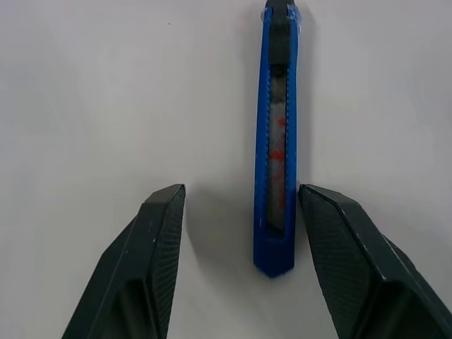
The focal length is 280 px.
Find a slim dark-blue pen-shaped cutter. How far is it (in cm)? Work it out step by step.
Position in the image: (275, 176)
Opposite edges: (256, 137), (296, 138)
Size in pixels = √((296 - 256)² + (138 - 137)²) = 40 px
Actual size ≈ 1.4 cm
Depth = focal length · actual size / size in pixels = 280 · 1.4 / 40 = 9.8 cm
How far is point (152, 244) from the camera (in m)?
0.065
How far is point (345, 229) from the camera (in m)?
0.068
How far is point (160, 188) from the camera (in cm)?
10.9
